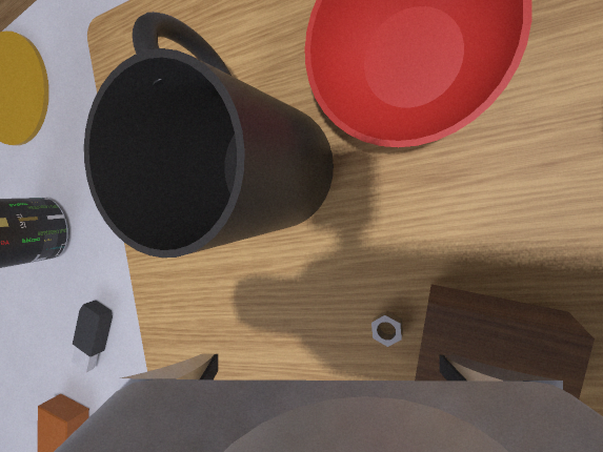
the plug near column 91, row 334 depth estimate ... 288mm.
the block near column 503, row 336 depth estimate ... 156mm.
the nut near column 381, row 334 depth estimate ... 206mm.
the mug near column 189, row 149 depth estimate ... 201mm.
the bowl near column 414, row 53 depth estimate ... 186mm.
